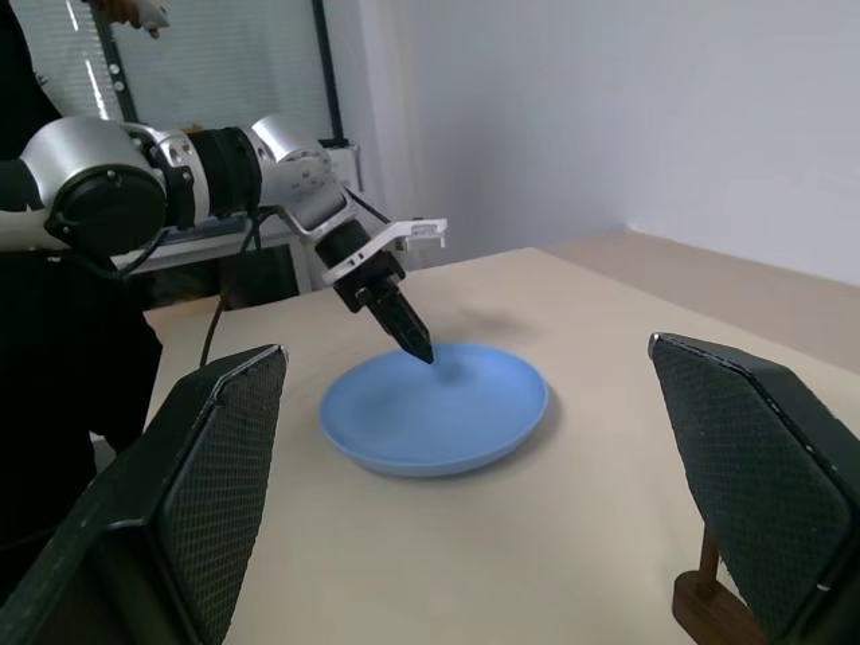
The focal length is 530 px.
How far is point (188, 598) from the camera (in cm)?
6.1
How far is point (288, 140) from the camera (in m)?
0.42
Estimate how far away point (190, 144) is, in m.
0.38
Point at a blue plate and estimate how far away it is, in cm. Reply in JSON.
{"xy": [407, 417], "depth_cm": 45.2}
